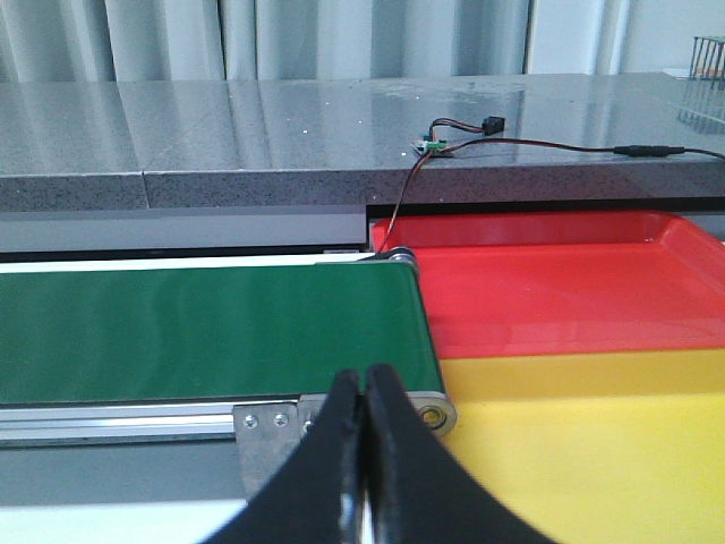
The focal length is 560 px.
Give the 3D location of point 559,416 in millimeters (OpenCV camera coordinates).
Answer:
(130, 102, 365)

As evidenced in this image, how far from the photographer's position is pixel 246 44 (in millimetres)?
1032

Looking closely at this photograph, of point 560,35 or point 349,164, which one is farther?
point 560,35

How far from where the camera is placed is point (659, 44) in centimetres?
105.8

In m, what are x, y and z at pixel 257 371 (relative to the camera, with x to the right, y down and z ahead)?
(-0.056, 0.062, 0.309)

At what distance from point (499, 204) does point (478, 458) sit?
0.317 meters

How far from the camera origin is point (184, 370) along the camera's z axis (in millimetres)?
311

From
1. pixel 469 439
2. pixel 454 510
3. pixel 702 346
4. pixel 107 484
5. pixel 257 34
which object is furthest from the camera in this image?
pixel 257 34

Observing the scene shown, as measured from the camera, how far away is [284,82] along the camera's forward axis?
1.033 meters

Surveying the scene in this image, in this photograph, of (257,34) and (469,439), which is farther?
(257,34)

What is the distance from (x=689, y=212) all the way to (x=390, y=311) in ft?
1.348

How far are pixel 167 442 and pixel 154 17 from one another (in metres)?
0.956

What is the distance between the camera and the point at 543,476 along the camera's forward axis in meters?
0.321

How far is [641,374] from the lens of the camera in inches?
14.92

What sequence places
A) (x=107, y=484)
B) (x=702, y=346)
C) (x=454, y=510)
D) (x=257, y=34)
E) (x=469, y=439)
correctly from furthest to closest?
(x=257, y=34), (x=702, y=346), (x=469, y=439), (x=107, y=484), (x=454, y=510)

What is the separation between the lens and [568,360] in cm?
37.6

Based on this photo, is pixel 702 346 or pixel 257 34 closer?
pixel 702 346

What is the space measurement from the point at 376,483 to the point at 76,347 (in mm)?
298

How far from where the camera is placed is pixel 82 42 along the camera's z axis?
1033mm

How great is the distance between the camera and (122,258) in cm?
61.0

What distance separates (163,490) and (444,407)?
165 mm

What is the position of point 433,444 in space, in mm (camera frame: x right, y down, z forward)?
(11, 27, 82)

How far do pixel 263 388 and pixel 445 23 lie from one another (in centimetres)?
90.7
